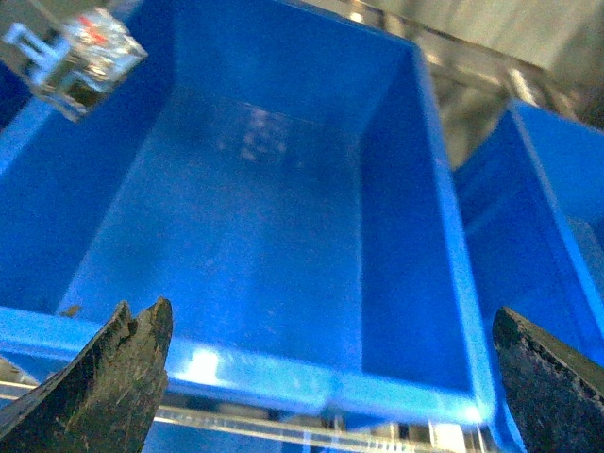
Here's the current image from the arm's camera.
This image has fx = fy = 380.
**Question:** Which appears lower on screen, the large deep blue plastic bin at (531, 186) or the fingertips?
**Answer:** the fingertips

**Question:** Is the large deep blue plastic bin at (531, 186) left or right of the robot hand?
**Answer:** right

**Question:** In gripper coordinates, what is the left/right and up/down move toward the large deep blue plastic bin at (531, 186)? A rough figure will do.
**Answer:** right by 26 cm; down by 10 cm

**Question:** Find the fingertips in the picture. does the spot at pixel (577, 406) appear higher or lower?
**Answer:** lower

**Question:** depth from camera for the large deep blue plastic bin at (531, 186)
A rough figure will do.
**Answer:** 44 cm

